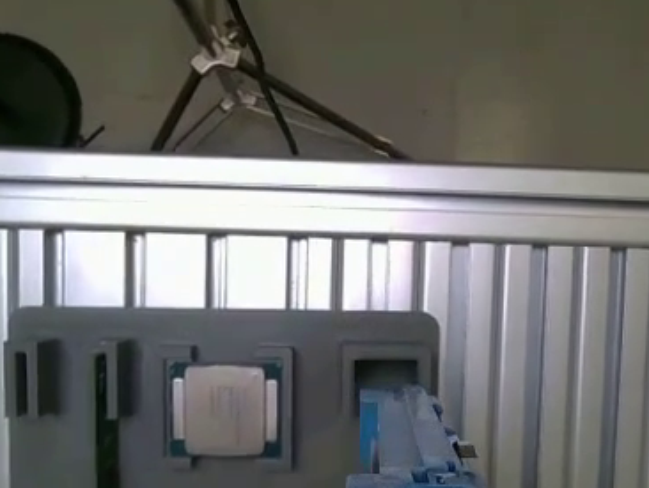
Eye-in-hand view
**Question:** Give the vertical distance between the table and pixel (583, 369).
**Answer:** about 0 cm

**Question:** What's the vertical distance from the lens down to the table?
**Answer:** about 35 cm

